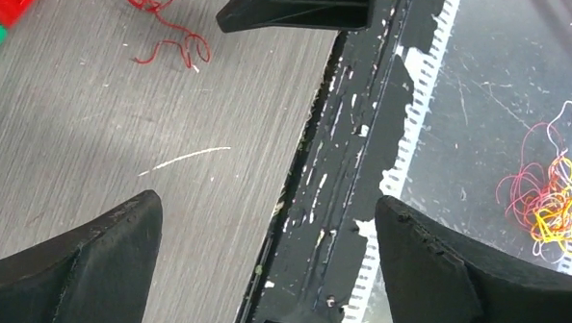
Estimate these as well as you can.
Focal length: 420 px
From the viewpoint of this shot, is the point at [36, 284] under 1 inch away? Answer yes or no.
no
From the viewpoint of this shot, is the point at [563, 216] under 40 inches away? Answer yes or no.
yes
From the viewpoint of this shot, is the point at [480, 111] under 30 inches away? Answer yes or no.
yes
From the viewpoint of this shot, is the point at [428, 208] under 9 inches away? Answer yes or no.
no
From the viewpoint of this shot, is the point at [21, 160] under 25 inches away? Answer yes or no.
yes
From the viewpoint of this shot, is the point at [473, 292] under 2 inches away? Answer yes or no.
no
